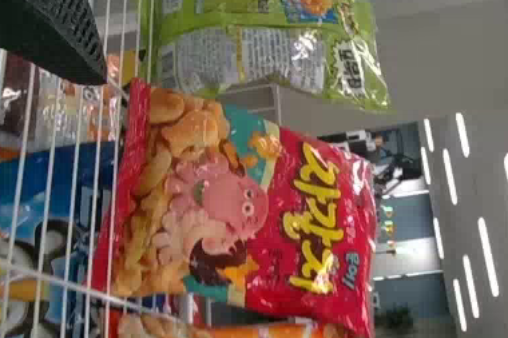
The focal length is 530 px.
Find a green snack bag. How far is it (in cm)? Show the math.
Pixel: (292, 28)
Endpoints: (141, 22), (374, 43)
Size in pixels = sqrt((374 - 141)^2 + (43 - 22)^2) = 234 px
True size: about 21.5 cm
Depth = focal length * true size / size in pixels = 530 * 21.5 / 234 = 48.7 cm
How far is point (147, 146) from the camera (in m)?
0.401
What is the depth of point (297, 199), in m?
0.426
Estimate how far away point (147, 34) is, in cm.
47.7
